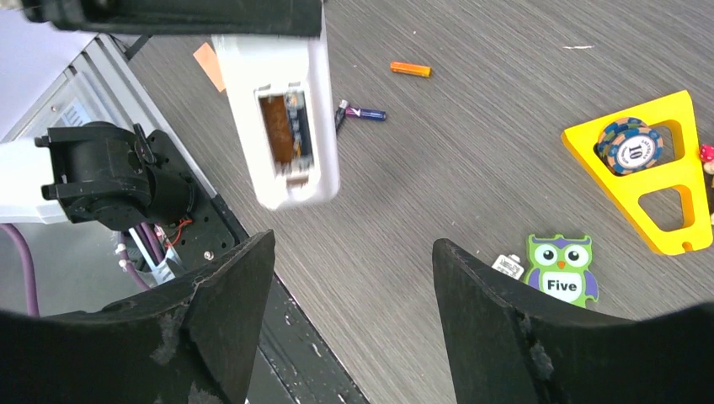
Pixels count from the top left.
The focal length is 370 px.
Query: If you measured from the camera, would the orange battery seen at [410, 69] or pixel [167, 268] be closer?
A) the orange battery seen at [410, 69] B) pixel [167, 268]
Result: A)
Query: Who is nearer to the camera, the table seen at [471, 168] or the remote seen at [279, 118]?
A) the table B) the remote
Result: B)
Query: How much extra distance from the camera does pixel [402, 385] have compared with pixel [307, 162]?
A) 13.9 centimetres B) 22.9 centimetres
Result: A)
